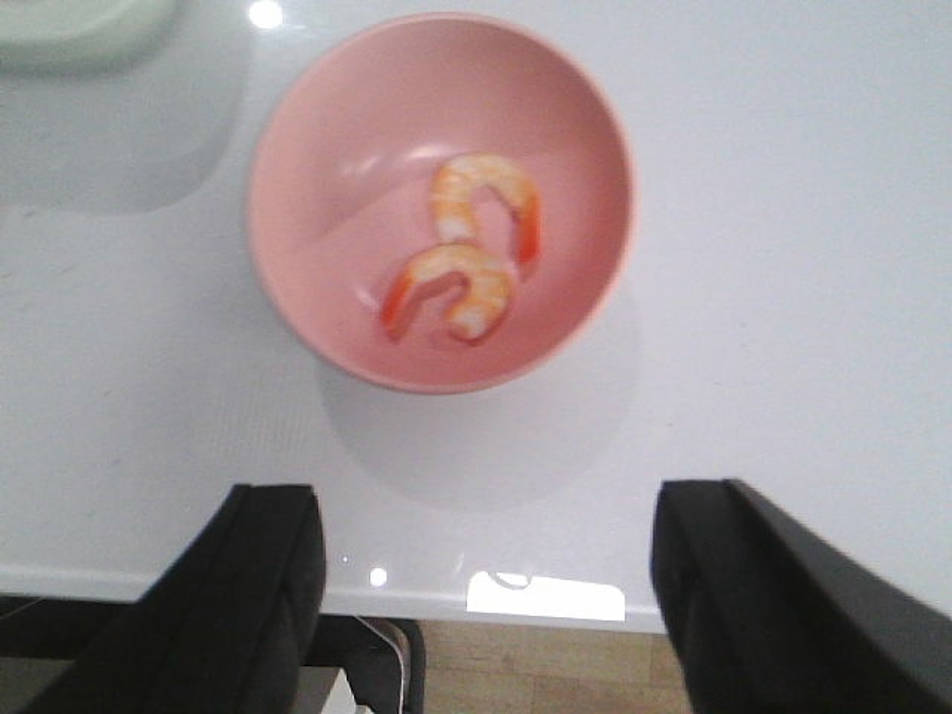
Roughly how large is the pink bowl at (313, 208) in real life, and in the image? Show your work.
Actual span ≈ 14.1 cm
Edges: (346, 369), (535, 38)
Span in pixels = √((535 − 346)² + (369 − 38)²) = 381 px
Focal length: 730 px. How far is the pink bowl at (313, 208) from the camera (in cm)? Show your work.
Depth = focal length × actual span ÷ span in pixels = 730 × 14.1 ÷ 381 = 27.0 cm
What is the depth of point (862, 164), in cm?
33.5
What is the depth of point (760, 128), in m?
0.334
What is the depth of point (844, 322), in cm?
32.2
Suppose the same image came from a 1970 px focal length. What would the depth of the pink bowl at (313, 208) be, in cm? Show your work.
Depth = focal length × actual span ÷ span in pixels = 1970 × 14.1 ÷ 381 = 72.9 cm
